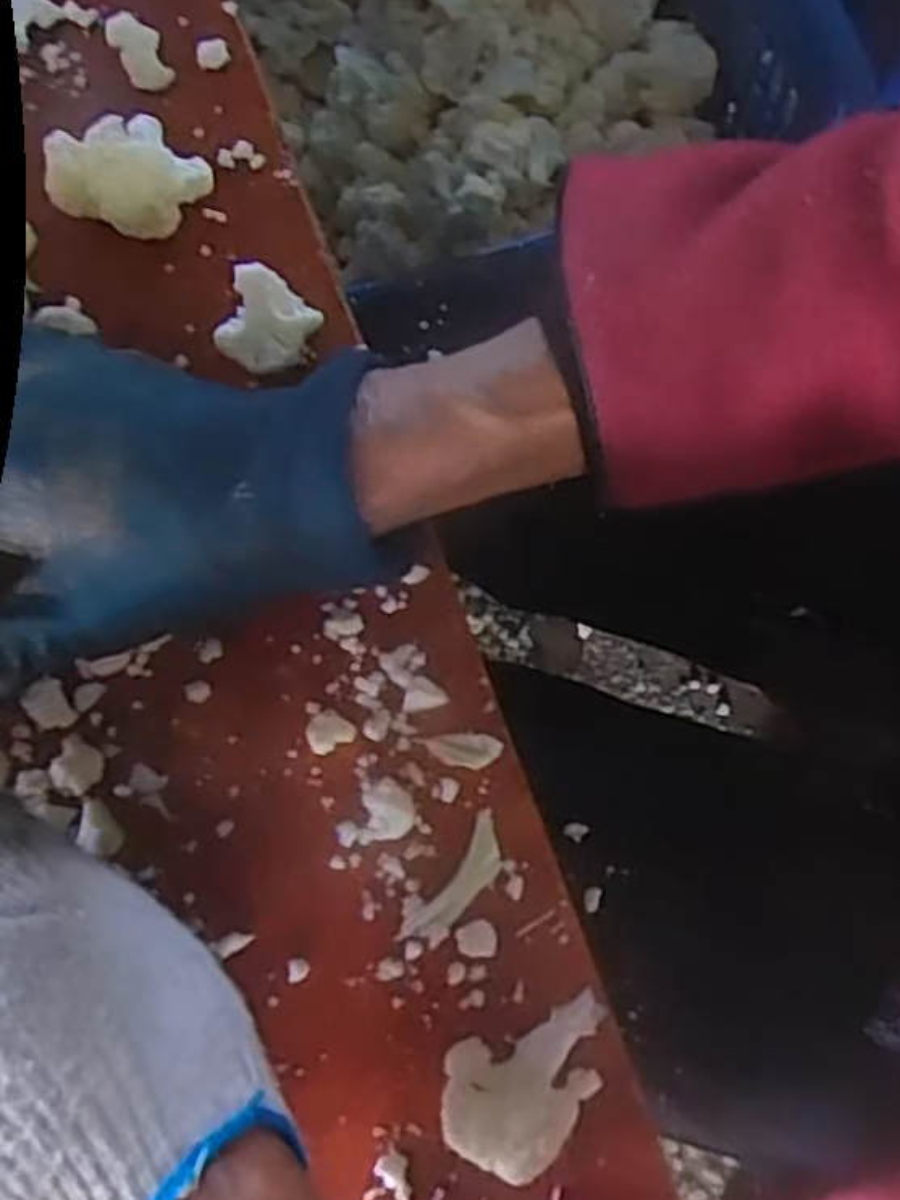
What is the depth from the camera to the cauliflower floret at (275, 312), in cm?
32.6
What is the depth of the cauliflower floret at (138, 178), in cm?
33.6
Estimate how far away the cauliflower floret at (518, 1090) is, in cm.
28.3
